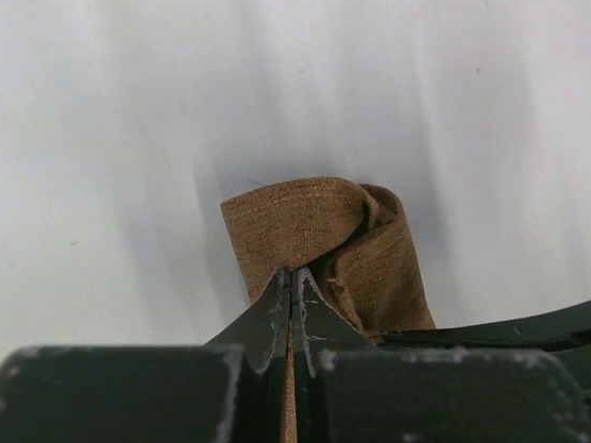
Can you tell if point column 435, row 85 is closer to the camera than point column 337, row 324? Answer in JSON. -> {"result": false}
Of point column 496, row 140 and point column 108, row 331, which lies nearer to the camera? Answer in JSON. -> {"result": "point column 108, row 331"}
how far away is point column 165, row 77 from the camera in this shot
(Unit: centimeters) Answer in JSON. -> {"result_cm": 17.9}
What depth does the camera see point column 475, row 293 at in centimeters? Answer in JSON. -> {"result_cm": 21.2}
